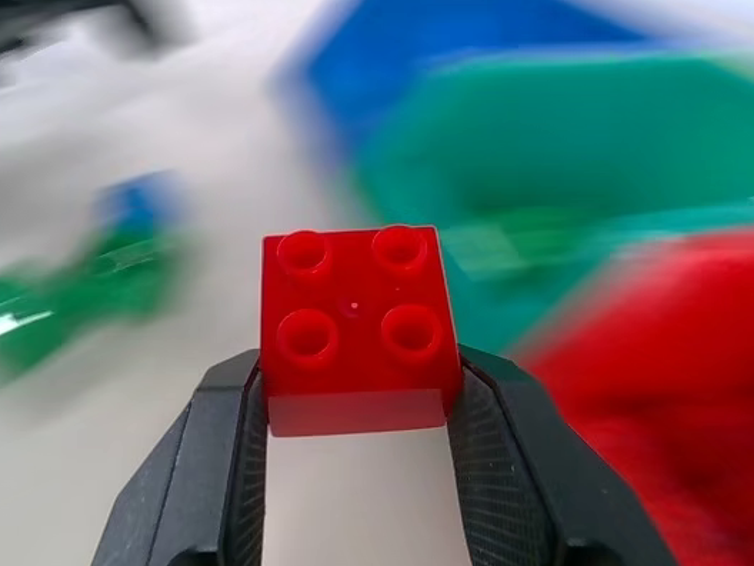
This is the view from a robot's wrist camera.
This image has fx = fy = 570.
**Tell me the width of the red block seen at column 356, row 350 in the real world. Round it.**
3 cm

